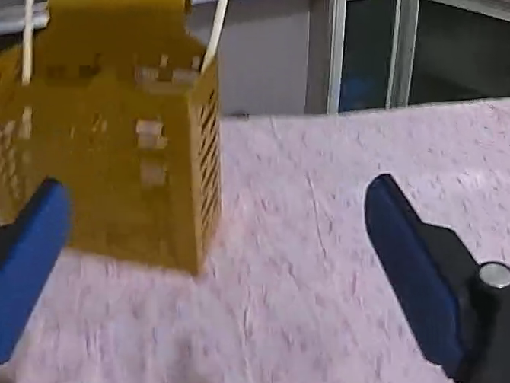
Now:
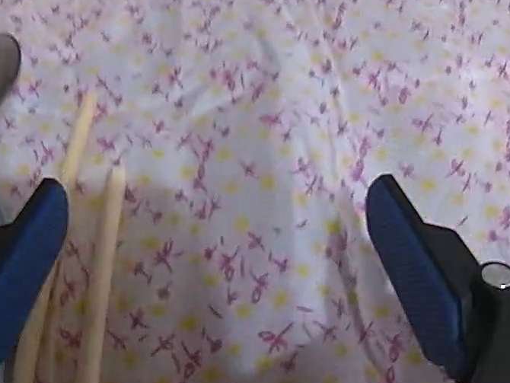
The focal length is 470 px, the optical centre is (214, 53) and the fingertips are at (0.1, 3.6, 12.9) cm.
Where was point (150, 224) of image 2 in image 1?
out of view
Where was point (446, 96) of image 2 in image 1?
out of view
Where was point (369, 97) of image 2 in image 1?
out of view
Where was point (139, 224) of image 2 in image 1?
out of view
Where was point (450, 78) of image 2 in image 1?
out of view
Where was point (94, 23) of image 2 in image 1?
[75, 377]
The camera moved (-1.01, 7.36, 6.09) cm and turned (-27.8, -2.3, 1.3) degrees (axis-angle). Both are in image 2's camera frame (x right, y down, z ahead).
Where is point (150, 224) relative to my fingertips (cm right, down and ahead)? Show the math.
In image 1: out of view, so can't triangulate
Depth by eye ~ 13.3 cm
Right of the camera ~ -1.9 cm
Down from the camera ~ 5.1 cm
Offset = (right, down, depth) - fingertips = (-1.9, 5.1, 13.3) - (0.1, 3.6, 12.9) = (-2.0, 1.5, 0.4) cm
If I closed now, would that point be between the fingertips? maybe
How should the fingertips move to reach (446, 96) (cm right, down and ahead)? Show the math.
In image 1: out of view, so can't triangulate
Depth by eye ~ 15.5 cm
Right of the camera ~ 8.4 cm
Down from the camera ~ 1.5 cm
Offset = (right, down, depth) - fingertips = (8.4, 1.5, 15.5) - (0.1, 3.6, 12.9) = (8.3, -2.1, 2.6) cm
If I closed now, would that point be between the fingertips? no
